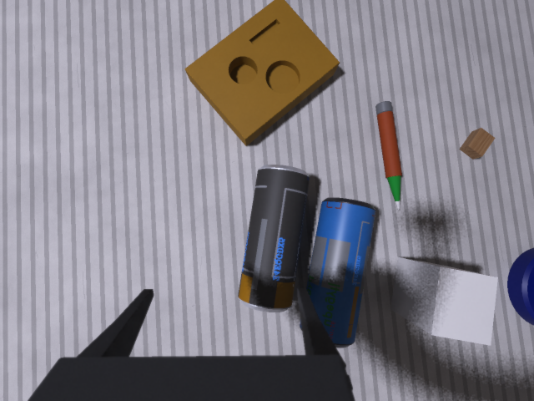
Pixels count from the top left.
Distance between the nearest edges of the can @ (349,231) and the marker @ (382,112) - 3.7 cm
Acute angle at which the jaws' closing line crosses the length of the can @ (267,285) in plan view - 81°
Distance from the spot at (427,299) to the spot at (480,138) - 19.3 cm
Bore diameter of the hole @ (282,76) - 3.6 cm
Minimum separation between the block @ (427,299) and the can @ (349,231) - 4.6 cm
